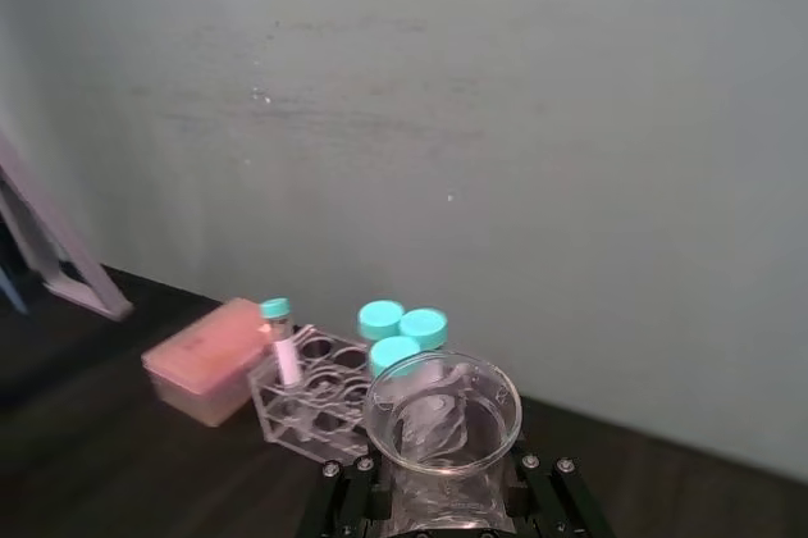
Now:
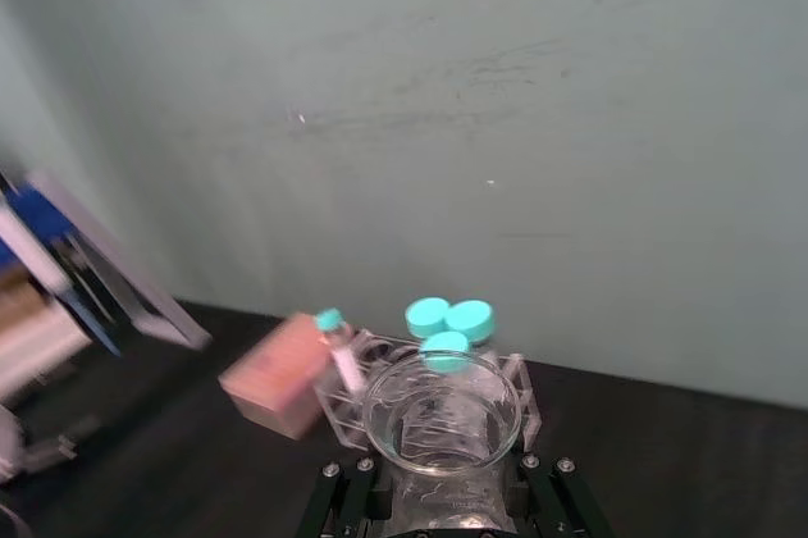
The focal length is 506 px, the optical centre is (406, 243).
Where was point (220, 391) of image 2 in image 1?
[141, 368]
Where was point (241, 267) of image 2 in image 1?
[172, 241]
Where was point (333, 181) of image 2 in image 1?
[289, 170]
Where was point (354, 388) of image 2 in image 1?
[289, 382]
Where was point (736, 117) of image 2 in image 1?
[685, 179]
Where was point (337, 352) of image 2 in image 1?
[278, 344]
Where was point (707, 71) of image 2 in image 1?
[667, 132]
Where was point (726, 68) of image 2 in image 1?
[684, 133]
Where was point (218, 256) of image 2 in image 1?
[148, 227]
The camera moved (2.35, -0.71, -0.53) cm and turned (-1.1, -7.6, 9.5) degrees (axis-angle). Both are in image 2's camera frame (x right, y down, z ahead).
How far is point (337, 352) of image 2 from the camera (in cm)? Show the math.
Same point in image 1: (278, 344)
Lens distortion: small
With the camera's turn undone = (278, 344) rotated by (1.1, 7.6, -9.5) degrees = (365, 346)
Disparity in x = 365 − 337 = 28 px
Pixels from centre = 365 − 406 = -41 px
Depth = (focal length × move right − pixels from centre × move ahead) ÷ disparity = (506 × 2.35 − (-41) × (-0.53)) ÷ 28 = (1189.1 − 21.73) ÷ 28 = 1167.37 ÷ 28 = 41.7 cm
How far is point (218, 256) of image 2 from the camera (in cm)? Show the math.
Same point in image 1: (148, 227)
Lens distortion: small
With the camera's turn undone = (148, 227) rotated by (1.1, 7.6, -9.5) degrees = (227, 254)
Disparity in x = 227 − 218 = 9 px, too small to triangulate
Estimated depth ≈ 126.4 cm
